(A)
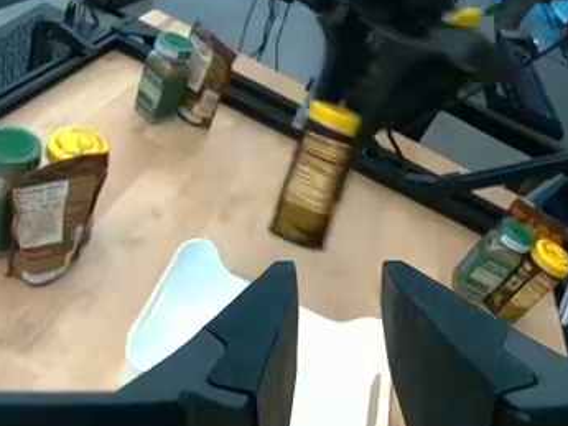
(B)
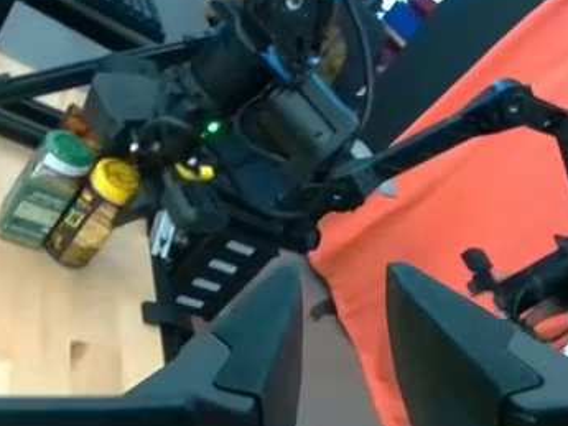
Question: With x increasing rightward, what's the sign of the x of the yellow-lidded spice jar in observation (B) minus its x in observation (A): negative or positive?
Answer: Negative

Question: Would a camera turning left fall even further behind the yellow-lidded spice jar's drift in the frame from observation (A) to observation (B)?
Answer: No

